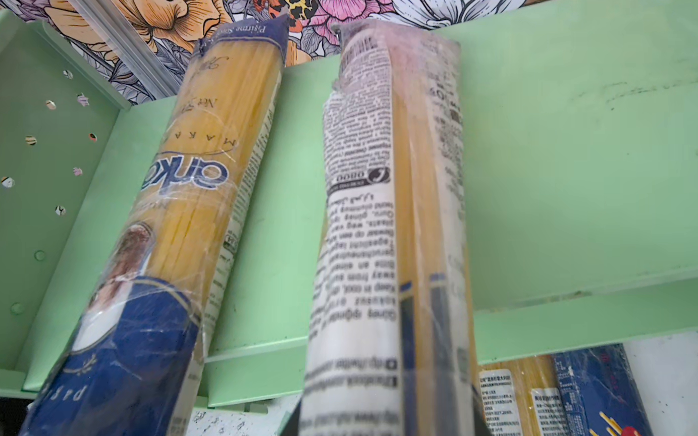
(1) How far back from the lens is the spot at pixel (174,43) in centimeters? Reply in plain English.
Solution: 67.0 centimetres from the camera.
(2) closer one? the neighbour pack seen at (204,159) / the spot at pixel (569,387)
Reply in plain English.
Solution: Going with the neighbour pack seen at (204,159).
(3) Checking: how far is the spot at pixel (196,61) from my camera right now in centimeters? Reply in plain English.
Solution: It's 24.7 centimetres away.
